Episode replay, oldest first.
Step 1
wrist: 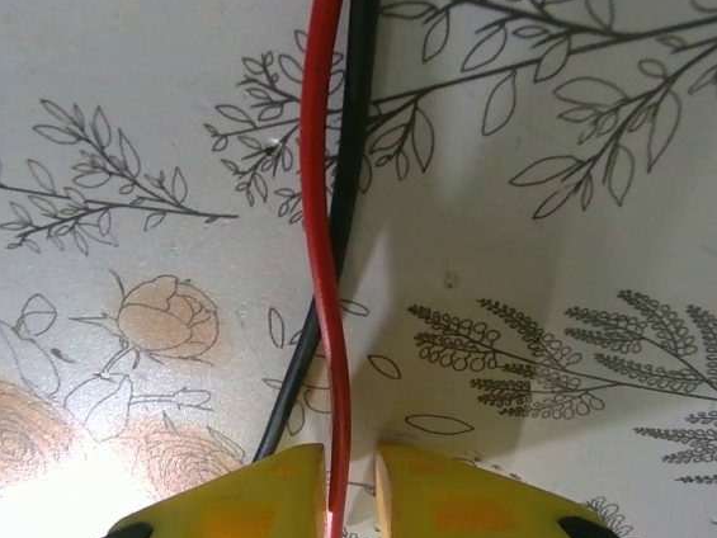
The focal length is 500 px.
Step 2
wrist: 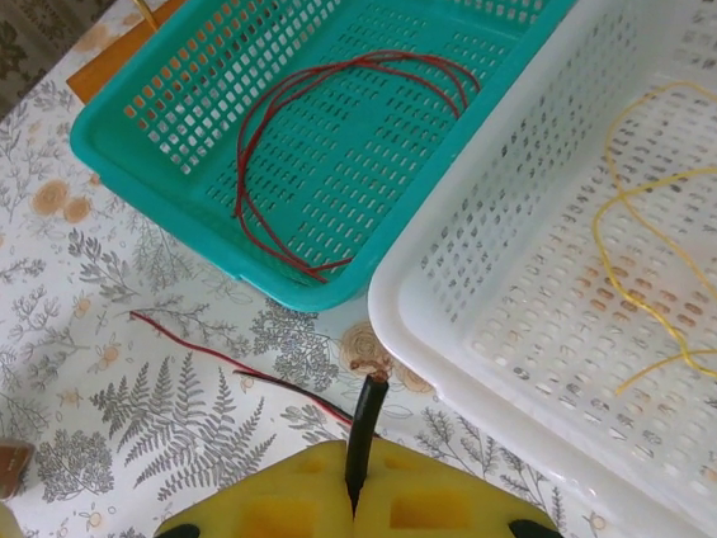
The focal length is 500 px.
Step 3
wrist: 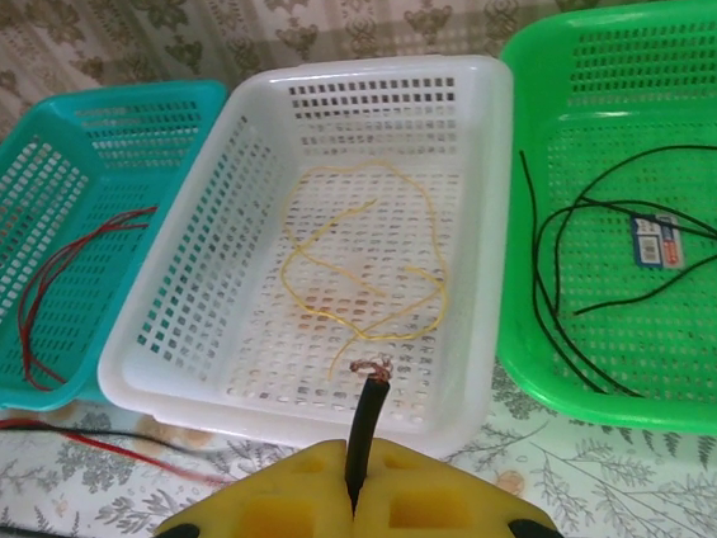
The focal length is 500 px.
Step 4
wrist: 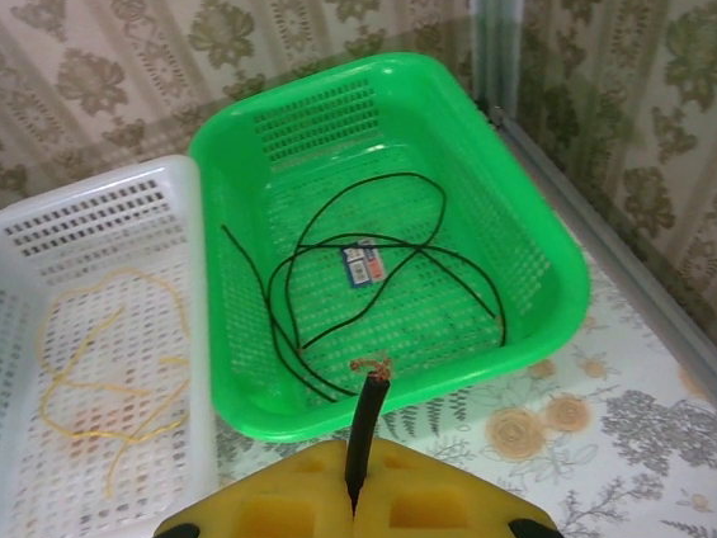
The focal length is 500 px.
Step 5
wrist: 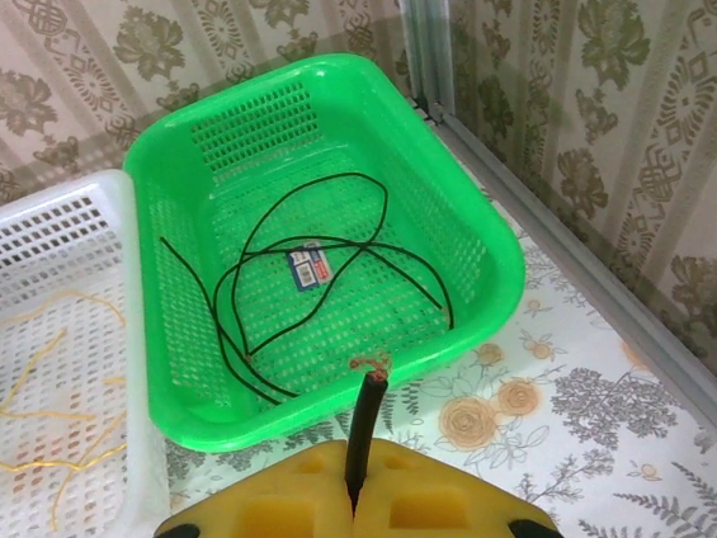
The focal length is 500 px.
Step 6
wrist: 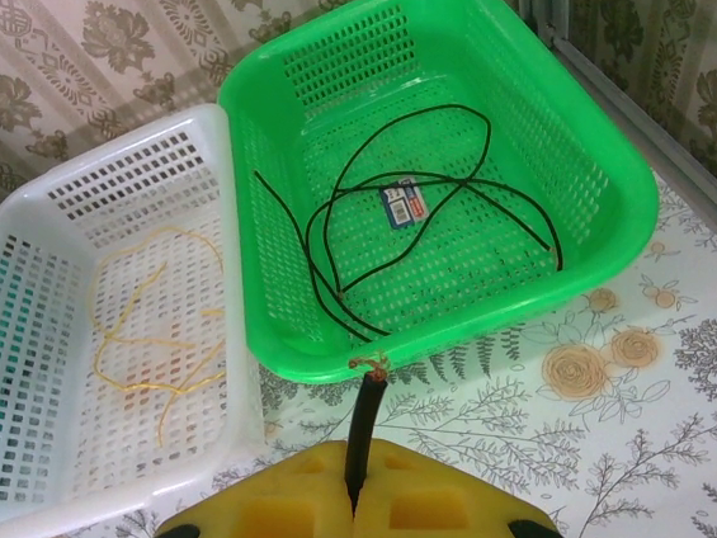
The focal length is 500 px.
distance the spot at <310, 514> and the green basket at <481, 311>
0.216 m
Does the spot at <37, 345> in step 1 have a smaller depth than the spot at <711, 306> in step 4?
yes
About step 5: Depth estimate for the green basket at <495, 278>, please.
0.326 m
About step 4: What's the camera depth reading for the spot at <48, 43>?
0.457 m
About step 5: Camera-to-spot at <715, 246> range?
0.333 m
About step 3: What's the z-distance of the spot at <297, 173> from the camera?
0.545 m
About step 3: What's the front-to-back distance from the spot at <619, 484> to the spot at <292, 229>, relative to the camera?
0.178 m
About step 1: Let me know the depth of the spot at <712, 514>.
0.085 m
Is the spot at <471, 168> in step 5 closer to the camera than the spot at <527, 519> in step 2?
no
